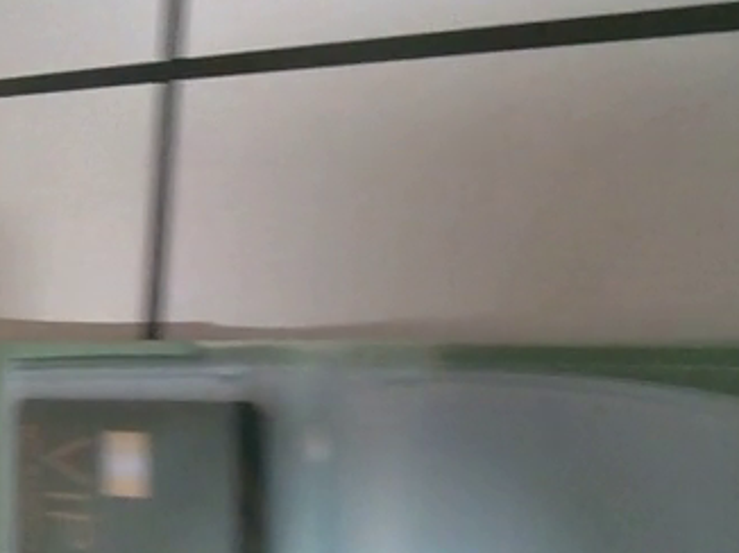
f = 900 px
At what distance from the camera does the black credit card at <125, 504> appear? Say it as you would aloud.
Fifteen centimetres.
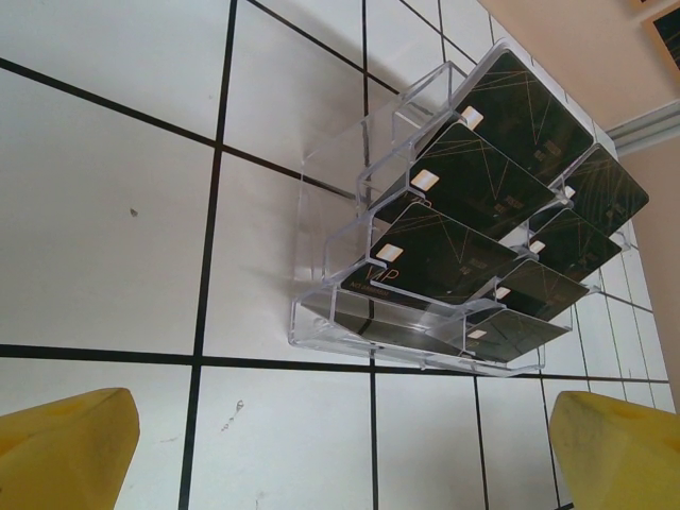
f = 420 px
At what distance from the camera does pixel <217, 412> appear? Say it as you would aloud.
Seventeen centimetres.
